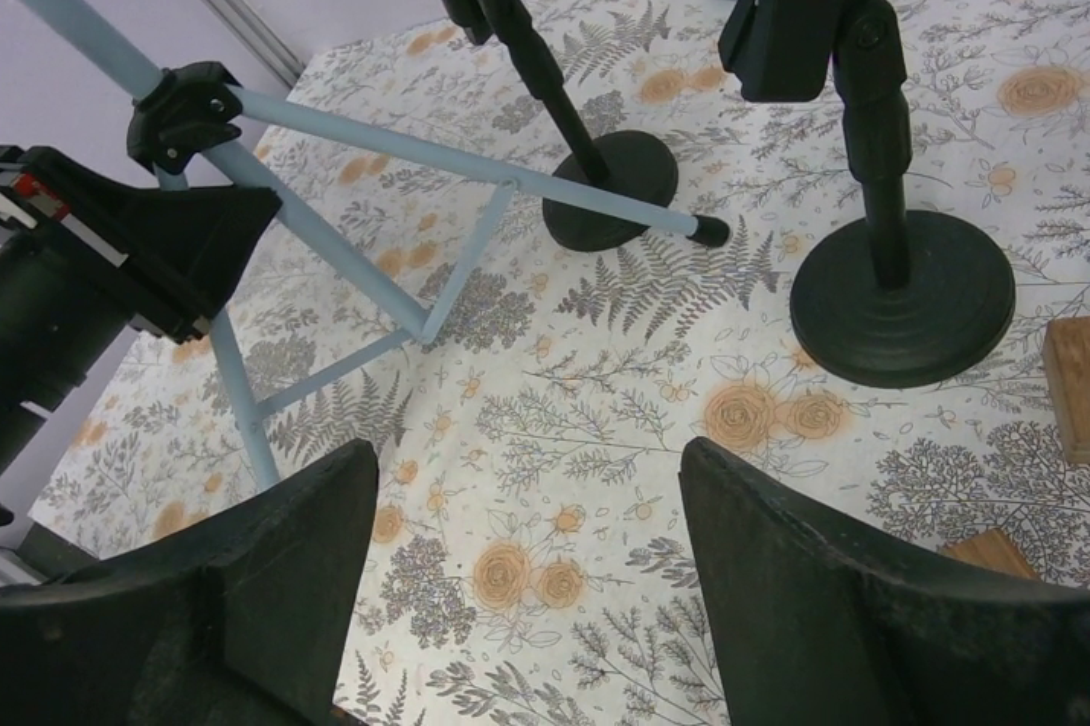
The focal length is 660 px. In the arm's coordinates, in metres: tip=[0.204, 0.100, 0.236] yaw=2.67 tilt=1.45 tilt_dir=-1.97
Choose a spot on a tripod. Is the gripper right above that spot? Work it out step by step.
Tripod: at (904, 279)
Spot straight below the gripper: (762, 627)
Offset right in the picture ≈ 0.108 m
Offset up in the picture ≈ 0.158 m
Picture right, in the arm's axes = (cos(yaw), sin(yaw)) = (cos(2.67), sin(2.67)) = (-0.891, 0.454)
Picture up, in the arm's axes = (-sin(yaw), cos(yaw)) = (-0.454, -0.891)
Move = offset right × picture right + offset up × picture up = 0.108 × (-0.891, 0.454) + 0.158 × (-0.454, -0.891) = (-0.168, -0.092) m
Goal = tip + move = (0.204, 0.100) + (-0.168, -0.092) = (0.036, 0.008) m
Length of the move = √((-0.168)² + (-0.092)²) = 0.192 m
Lined up (within 0.02 m)? 0.192 ≥ 0.02, so no
